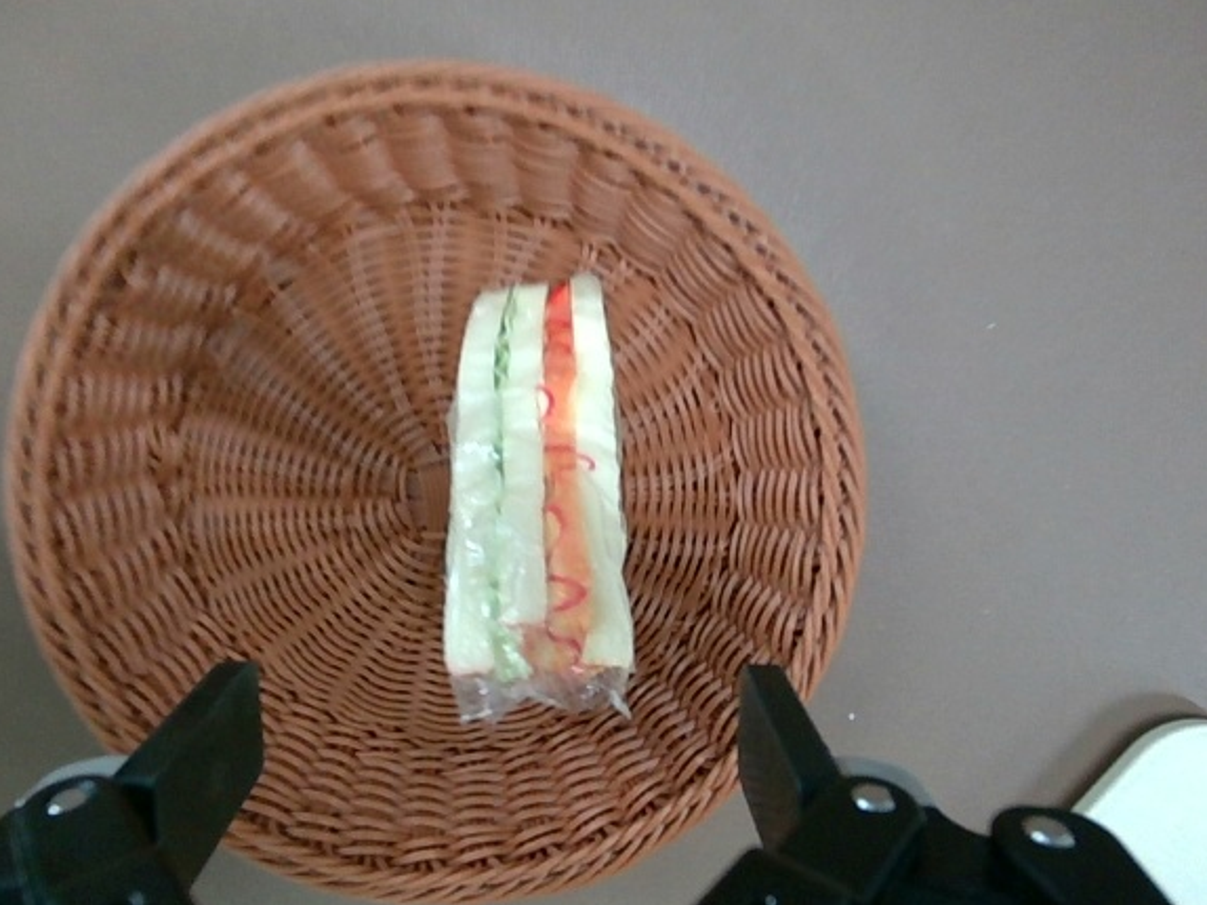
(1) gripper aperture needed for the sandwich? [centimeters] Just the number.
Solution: 5.4
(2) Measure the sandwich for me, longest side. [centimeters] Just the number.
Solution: 14.1
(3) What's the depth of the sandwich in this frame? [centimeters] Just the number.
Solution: 25.3
